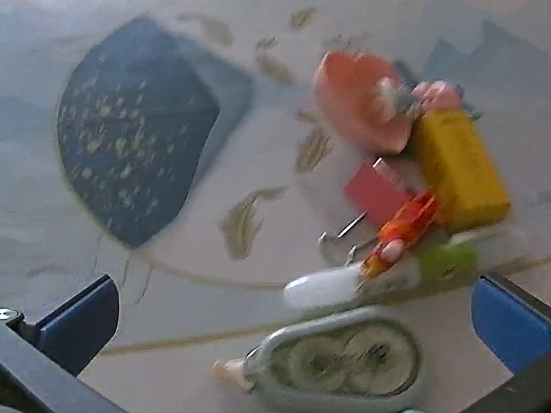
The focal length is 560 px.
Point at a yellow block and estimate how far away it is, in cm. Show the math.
Location: (461, 165)
Edge pixels: (424, 182), (490, 157)
Size in pixels = sqrt((490 - 424)**2 + (182 - 157)**2) = 71 px
Real size ~ 4.1 cm
Distance from the camera = focal length * real size / size in pixels = 560 * 4.1 / 71 = 32.3 cm
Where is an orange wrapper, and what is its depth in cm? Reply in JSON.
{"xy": [402, 227], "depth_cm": 25.6}
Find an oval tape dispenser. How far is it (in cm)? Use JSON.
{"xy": [339, 364], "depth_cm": 23.3}
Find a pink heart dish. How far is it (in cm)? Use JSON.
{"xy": [362, 99], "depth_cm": 32.1}
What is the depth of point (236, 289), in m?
0.265
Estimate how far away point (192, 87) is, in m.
0.351
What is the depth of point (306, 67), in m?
0.379
